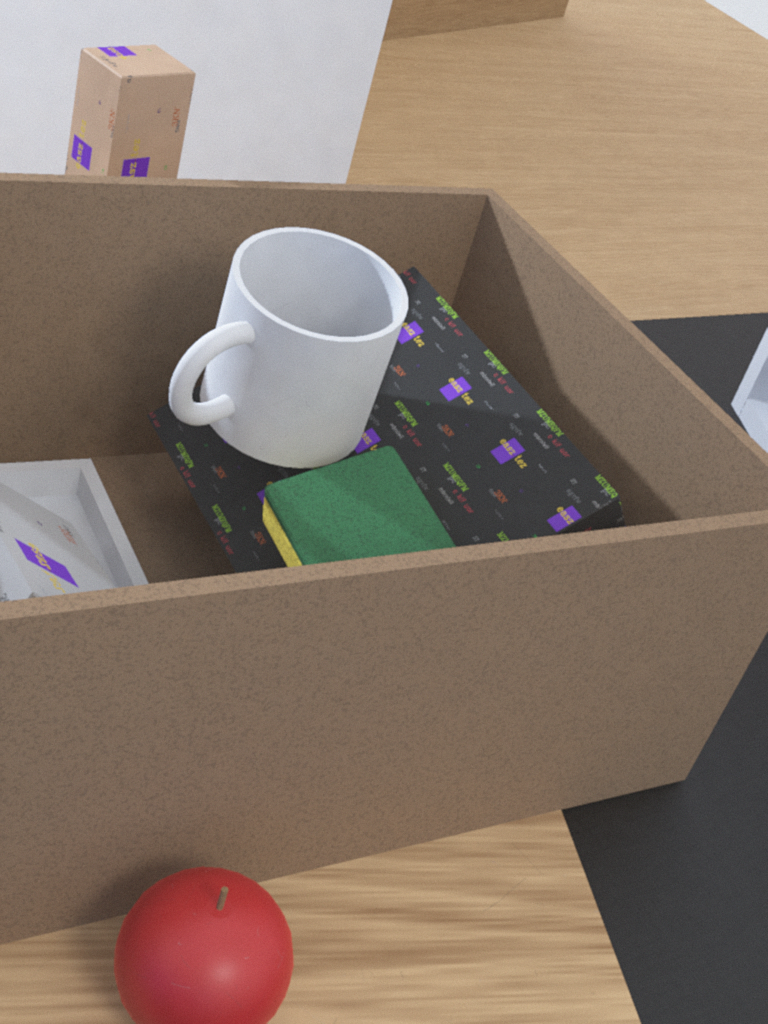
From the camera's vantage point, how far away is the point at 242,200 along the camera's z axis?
720mm

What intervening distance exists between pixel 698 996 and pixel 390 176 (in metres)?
3.27

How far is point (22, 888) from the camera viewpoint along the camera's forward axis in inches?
20.28

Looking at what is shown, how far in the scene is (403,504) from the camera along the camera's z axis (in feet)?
2.03

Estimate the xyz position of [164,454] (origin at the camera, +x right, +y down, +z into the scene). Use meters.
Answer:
(-0.126, -0.033, 0.803)

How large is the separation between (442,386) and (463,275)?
0.506 feet

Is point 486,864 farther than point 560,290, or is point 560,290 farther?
point 560,290

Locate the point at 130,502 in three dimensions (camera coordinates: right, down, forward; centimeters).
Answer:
(-13.7, -0.5, 76.0)

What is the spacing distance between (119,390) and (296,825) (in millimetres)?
293

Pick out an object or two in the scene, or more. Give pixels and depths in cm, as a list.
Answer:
- mug (287,367): 60.7 cm

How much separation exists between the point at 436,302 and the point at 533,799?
257 mm

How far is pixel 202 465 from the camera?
69.6 centimetres

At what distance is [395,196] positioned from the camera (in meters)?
0.76

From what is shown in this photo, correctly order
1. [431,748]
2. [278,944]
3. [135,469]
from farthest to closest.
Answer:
[135,469] > [431,748] > [278,944]

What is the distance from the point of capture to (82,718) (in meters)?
0.47

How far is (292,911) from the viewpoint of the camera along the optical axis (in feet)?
1.89

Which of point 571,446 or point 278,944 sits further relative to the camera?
point 571,446

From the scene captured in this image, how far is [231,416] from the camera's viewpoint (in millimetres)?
638
